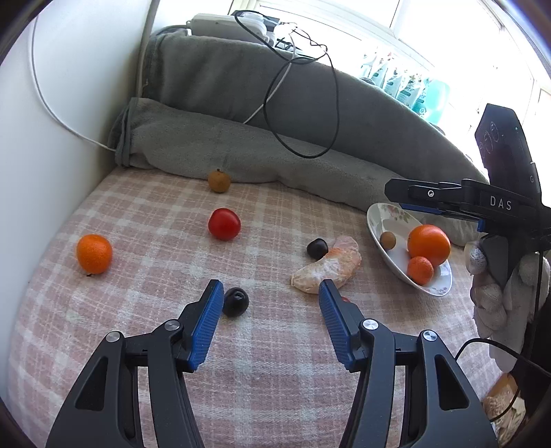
Operator: Can you tell how much farther the camera is from point (425,223) than from the brown fruit located at (219,180)?
(1) 6.5 cm
(2) 16.7 cm
(3) 26.7 cm
(4) 10.5 cm
Robot: (4)
Operator: Can you tell how much farther the camera is from the floral plate located at (377,223) than from point (451,190)?
(1) 12.8 cm
(2) 8.7 cm
(3) 18.8 cm
(4) 27.7 cm
Robot: (3)
Operator: From where this photo was taken, how far away is the small mandarin located at (419,270)?
(1) 22.3 cm
(2) 12.7 cm
(3) 68.6 cm
(4) 39.1 cm
Robot: (1)
Operator: Where along the depth axis is point (262,83), counting from the camera?
(1) 24.9 cm
(2) 44.1 cm
Robot: (1)
